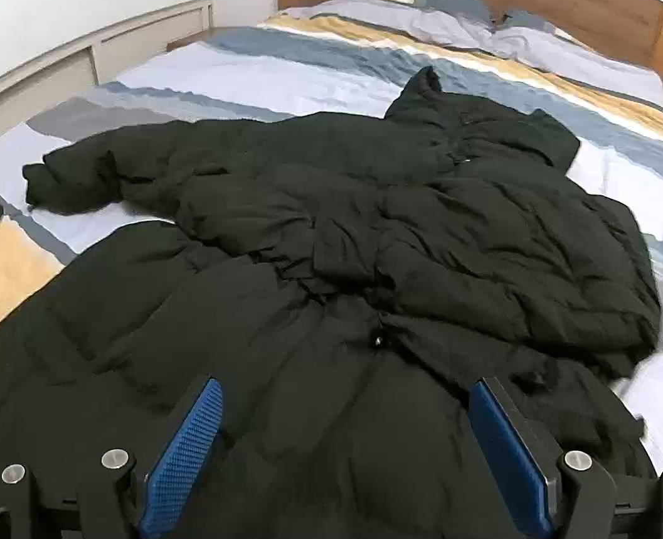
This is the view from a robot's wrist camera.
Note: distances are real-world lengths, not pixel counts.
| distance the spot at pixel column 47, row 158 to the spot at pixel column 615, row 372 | 67.4 cm. |
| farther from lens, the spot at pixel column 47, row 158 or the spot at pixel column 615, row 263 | The spot at pixel column 47, row 158. |
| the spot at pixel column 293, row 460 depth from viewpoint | 18.5 cm. |
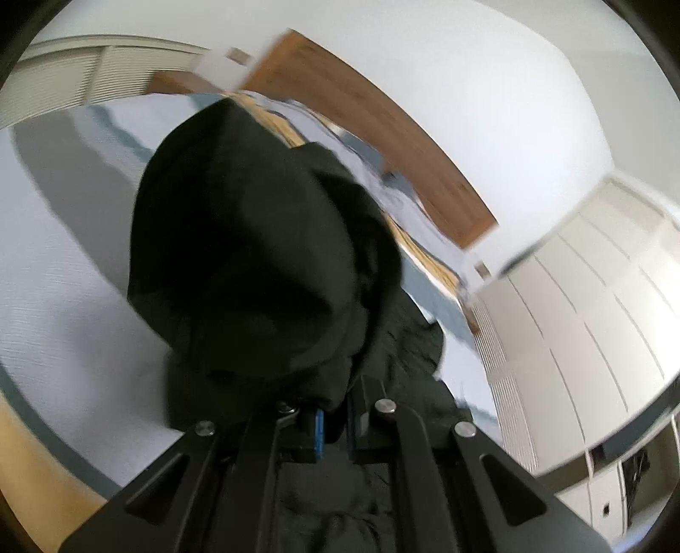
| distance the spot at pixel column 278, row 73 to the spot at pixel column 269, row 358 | 159.0 cm. |
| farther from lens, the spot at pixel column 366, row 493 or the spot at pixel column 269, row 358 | The spot at pixel column 366, row 493. |
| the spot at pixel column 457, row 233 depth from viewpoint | 157.4 cm. |
